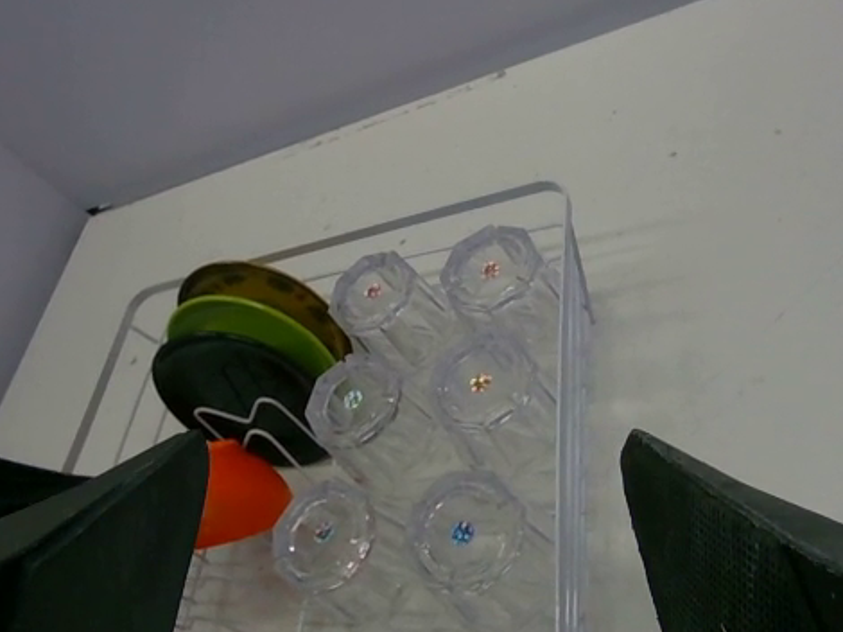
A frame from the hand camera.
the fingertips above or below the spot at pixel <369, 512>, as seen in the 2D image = Above.
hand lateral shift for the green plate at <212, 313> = 0.143 meters left.
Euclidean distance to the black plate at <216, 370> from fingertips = 0.388 meters.
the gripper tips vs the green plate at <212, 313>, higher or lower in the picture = Lower.
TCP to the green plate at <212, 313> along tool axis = 0.253 meters.
